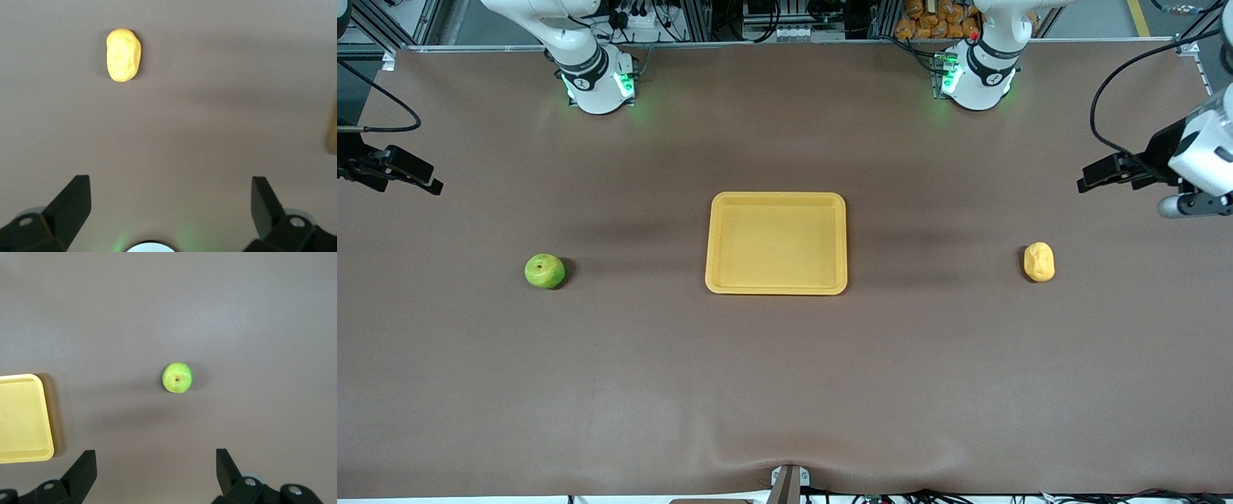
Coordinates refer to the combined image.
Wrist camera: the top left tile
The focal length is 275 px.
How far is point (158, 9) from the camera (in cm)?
49.2
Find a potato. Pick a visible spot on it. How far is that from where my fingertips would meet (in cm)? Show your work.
Where the fingertips would meet: at (171, 194), depth ≈ 16.4 cm
Potato: at (123, 55), depth ≈ 46.4 cm
Forward = object depth − fingertip depth = 46.4 − 16.4 = 30.0 cm
Right of the fingertips ≈ -9.9 cm
Down from the fingertips ≈ -12.2 cm
Total distance = √(forward² + right² + down²) = √(30.0² + (-9.9)² + (-12.2)²) = 33.9 cm
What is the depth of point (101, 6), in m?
0.49
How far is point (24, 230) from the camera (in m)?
0.10
